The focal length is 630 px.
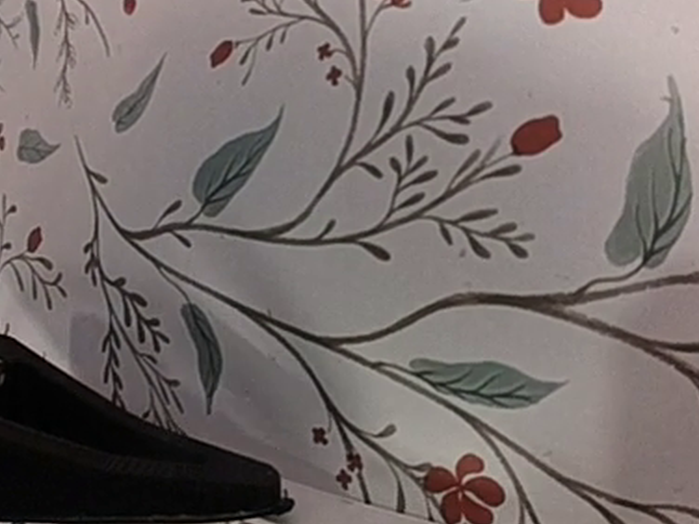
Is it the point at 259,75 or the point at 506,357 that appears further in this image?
the point at 259,75

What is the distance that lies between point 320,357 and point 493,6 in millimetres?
78

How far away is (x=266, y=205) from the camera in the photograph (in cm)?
14.0

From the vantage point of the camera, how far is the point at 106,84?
178 mm

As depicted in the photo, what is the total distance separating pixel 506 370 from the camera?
0.11 m

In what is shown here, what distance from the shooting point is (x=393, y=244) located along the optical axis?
12.2cm

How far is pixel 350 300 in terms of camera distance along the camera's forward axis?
128 millimetres

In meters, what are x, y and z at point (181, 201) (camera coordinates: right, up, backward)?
(-0.042, 0.015, -0.156)

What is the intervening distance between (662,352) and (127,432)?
0.336ft

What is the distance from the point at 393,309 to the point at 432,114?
0.04 m

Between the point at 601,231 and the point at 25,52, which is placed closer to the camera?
the point at 601,231

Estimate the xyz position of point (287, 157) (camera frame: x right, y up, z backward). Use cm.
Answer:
(-1.4, 2.3, -13.7)

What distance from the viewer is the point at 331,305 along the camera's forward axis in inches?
5.12

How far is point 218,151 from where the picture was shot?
5.89 inches

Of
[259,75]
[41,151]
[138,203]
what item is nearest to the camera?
[259,75]

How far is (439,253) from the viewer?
0.383 ft

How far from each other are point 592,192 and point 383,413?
0.191ft

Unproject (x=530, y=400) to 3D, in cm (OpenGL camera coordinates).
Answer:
(3.2, -2.4, -10.6)

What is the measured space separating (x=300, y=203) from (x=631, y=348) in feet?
0.24

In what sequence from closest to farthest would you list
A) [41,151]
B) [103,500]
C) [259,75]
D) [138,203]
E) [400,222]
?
[103,500] → [400,222] → [259,75] → [138,203] → [41,151]

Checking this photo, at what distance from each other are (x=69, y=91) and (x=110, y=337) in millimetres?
82

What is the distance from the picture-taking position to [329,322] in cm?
13.0

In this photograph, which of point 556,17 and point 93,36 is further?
point 93,36
